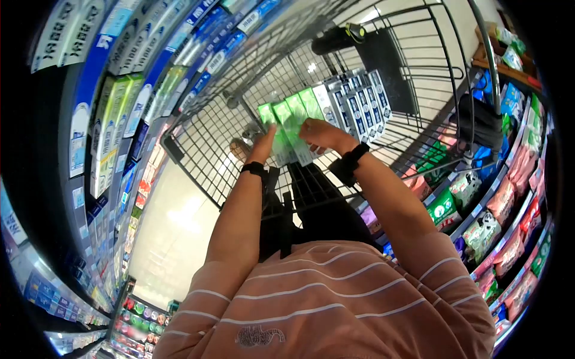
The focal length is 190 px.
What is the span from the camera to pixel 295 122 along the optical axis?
0.549 meters

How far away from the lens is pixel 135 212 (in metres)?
1.120

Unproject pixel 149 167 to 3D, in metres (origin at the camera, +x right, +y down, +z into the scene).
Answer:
(-0.719, -0.057, 0.863)

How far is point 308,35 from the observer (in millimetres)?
502

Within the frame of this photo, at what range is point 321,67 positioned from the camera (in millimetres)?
569

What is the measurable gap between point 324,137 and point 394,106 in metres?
0.317

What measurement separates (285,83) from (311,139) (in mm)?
309

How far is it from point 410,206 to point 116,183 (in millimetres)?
840

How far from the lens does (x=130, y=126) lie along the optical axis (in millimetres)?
392

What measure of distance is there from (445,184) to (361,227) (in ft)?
2.732

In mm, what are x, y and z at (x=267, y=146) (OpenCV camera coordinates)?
(-25, -84, 493)

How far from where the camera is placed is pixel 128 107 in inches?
12.96

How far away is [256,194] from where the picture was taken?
0.409m

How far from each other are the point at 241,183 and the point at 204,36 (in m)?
0.487

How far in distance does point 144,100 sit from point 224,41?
445 millimetres

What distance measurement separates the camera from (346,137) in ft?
1.095

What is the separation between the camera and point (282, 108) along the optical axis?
529mm

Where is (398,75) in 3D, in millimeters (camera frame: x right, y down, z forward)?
(336, -285, 371)
